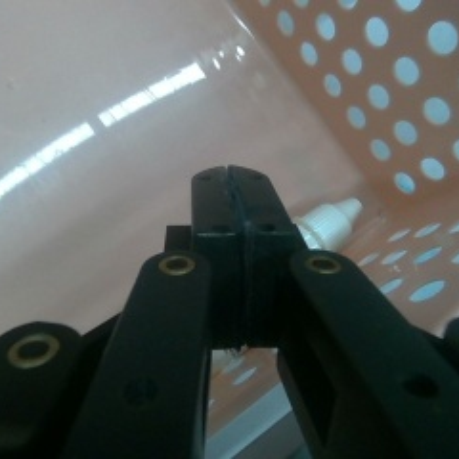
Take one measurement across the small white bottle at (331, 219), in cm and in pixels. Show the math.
Real span ≈ 1.4 cm
Edge pixels: (324, 205), (343, 240)
Apparent span = √((343 - 324)² + (240 - 205)²) = 40 px
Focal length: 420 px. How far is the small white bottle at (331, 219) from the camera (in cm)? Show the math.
Depth = focal length · real span / apparent span = 420 · 1.4 / 40 = 14.7 cm
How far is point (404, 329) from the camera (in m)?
0.061
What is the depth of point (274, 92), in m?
0.174
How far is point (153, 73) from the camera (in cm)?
17.0
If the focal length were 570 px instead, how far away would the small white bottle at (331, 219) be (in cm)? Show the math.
Depth = focal length · real span / apparent span = 570 · 1.4 / 40 = 19.9 cm
